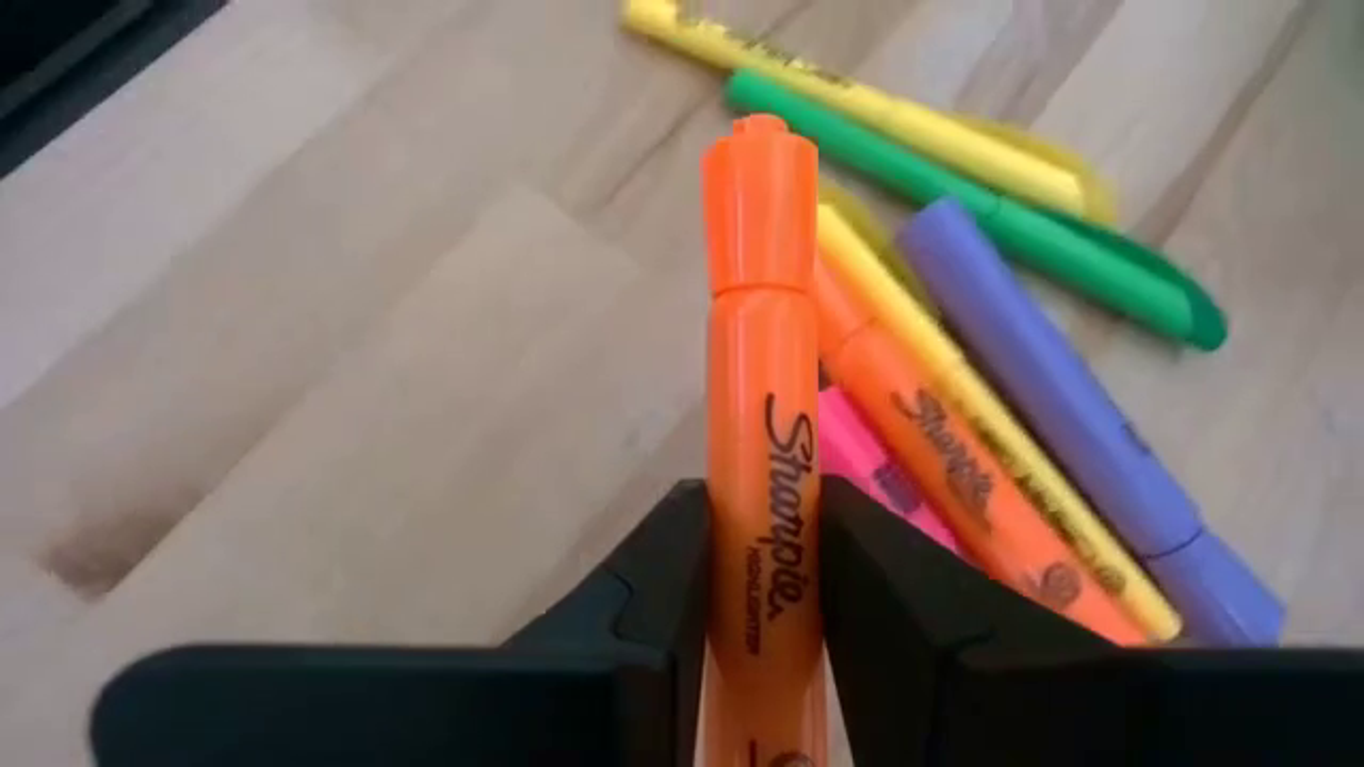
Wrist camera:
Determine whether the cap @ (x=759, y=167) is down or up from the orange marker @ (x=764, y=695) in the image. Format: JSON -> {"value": "up"}
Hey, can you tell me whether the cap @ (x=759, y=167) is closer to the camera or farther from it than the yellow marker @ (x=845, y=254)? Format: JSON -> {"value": "closer"}
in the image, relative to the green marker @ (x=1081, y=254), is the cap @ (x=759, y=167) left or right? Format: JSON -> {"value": "left"}
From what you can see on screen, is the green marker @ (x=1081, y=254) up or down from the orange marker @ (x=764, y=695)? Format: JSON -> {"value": "up"}
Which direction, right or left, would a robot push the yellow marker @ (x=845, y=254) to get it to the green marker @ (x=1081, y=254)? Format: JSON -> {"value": "right"}
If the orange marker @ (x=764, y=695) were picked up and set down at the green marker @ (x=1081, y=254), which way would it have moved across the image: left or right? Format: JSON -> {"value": "right"}
